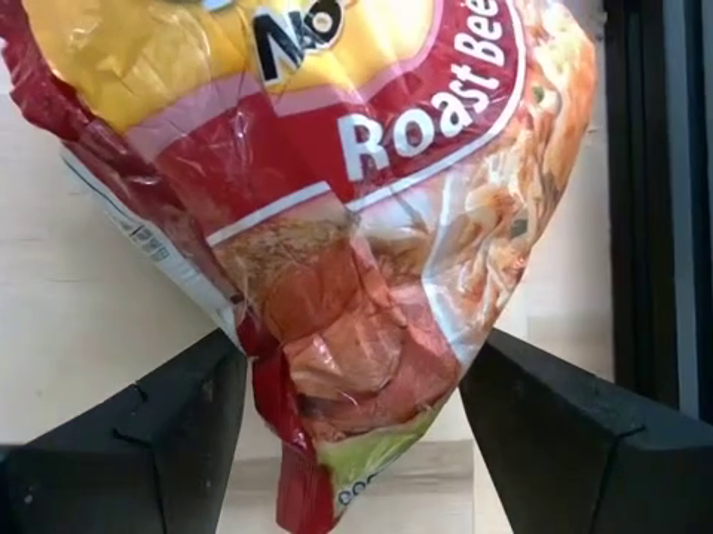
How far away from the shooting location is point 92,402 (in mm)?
118

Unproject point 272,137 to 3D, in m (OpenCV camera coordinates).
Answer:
(-0.012, -0.018, 0.066)

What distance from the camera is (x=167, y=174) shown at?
67 mm

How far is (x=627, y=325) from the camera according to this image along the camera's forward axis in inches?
5.95

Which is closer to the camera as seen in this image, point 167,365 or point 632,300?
point 167,365

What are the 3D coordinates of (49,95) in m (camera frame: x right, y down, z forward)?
(-0.043, -0.024, 0.064)

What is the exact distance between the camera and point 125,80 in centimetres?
6.3

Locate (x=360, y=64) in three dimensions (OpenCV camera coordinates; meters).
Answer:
(0.000, -0.028, 0.066)

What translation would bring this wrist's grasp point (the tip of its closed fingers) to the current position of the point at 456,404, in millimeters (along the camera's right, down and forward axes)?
(29, 24, 40)

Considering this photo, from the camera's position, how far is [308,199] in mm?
68

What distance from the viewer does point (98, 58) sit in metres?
0.062

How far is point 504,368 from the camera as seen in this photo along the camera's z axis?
0.086 meters

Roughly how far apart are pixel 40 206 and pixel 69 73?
6.7 centimetres

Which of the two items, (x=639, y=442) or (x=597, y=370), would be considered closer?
(x=639, y=442)

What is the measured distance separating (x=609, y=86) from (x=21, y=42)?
0.157 meters

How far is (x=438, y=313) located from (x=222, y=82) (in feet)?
0.149

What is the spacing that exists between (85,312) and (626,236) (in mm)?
155

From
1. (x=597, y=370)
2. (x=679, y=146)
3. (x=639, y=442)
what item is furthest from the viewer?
(x=597, y=370)

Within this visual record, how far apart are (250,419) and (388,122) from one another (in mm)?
90

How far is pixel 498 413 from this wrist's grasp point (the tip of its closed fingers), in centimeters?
3.3

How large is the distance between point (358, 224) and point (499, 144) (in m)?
0.025

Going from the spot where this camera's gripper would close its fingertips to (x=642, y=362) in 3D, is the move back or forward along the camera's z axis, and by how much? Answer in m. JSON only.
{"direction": "forward", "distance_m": 0.038}

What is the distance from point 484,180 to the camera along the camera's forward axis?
0.073m

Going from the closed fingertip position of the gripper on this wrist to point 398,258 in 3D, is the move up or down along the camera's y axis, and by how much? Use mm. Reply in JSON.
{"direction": "up", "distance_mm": 19}

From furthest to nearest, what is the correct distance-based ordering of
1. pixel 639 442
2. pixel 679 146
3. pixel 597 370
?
pixel 597 370, pixel 679 146, pixel 639 442

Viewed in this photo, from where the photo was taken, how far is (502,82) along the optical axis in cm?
7.4

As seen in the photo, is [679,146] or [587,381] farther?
[679,146]
